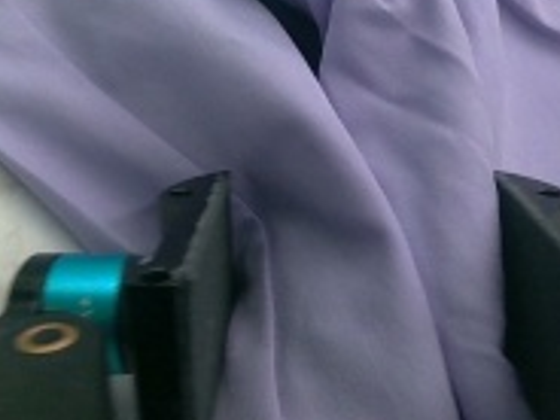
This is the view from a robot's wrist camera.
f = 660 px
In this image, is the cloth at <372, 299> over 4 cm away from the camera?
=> Yep
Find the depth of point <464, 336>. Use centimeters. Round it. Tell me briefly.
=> From the lens, point <464, 336> is about 8 cm away.
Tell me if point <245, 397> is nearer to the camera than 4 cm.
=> Nope
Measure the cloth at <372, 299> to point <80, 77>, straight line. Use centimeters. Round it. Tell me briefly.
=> A string stretched from the cloth at <372, 299> to point <80, 77> would measure 6 cm.
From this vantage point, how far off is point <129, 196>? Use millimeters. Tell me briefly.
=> The distance from the camera to point <129, 196> is 95 mm.
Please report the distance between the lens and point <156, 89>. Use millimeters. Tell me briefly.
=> Along the camera's viewing axis, point <156, 89> is 97 mm out.
